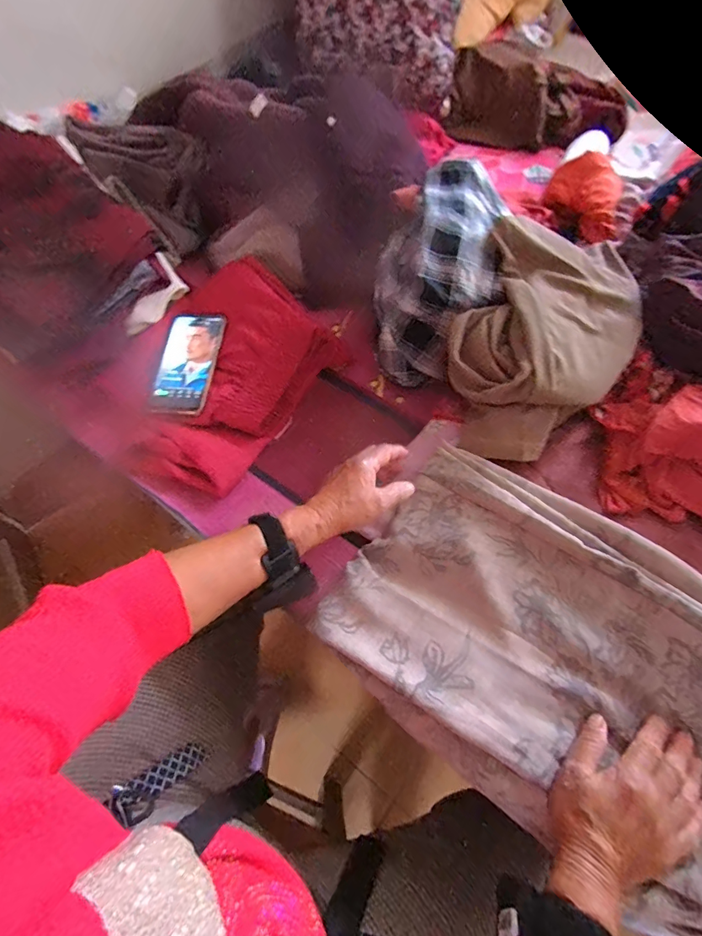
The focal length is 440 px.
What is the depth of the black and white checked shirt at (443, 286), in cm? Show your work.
Edges: (492, 182), (384, 372)
Real size across the view ≈ 29.5 cm
Size in the image = sqrt((492 - 384)^2 + (372 - 182)^2) = 219 px
Distance from the camera = focal length * real size / size in the image = 440 * 29.5 / 219 = 59.3 cm
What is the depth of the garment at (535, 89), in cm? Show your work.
Edges: (451, 87), (627, 122)
Real size across the view ≈ 37.2 cm
Size in the image = sqrt((627 - 451)^2 + (122 - 87)^2) = 179 px
Distance from the camera = focal length * real size / size in the image = 440 * 37.2 / 179 = 91.4 cm
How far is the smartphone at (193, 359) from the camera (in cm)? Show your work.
Edges: (201, 315), (173, 413)
Real size across the view ≈ 13.9 cm
Size in the image = sqrt((201 - 173)^2 + (413 - 315)^2) = 102 px
Distance from the camera = focal length * real size / size in the image = 440 * 13.9 / 102 = 60.0 cm
